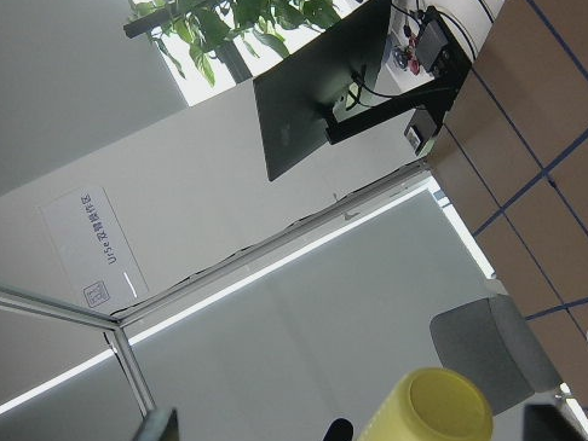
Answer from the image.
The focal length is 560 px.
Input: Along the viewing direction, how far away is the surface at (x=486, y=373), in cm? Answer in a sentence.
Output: The z-distance from the camera to the surface at (x=486, y=373) is 208.4 centimeters.
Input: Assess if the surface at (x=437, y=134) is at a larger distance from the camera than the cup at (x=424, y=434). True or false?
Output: True.
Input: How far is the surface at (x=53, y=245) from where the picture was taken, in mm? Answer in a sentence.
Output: The surface at (x=53, y=245) lies at roughly 2697 millimeters from the camera.
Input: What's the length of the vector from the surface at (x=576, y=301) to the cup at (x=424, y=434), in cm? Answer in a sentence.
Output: Going straight from the surface at (x=576, y=301) to the cup at (x=424, y=434) covers 91.4 centimeters.
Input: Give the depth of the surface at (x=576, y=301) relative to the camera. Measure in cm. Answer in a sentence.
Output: Relative to the camera, the surface at (x=576, y=301) sits at a depth of 110.8 centimeters.
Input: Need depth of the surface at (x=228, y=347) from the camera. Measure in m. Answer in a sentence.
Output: Measured from the camera, the surface at (x=228, y=347) is 2.618 meters away.
